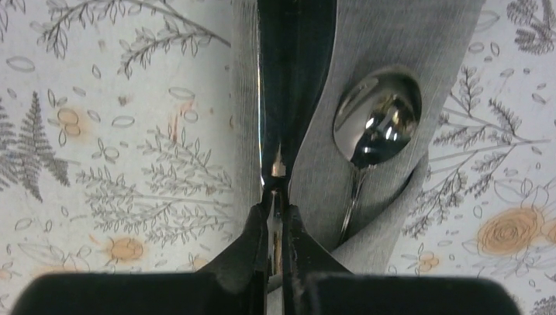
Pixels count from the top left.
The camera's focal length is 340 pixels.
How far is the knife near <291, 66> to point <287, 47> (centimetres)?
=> 0.6 cm
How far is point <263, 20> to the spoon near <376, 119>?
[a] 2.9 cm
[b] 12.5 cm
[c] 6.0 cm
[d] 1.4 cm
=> c
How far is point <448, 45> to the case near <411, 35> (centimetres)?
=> 1.6 cm
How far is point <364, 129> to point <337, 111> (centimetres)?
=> 1.4 cm
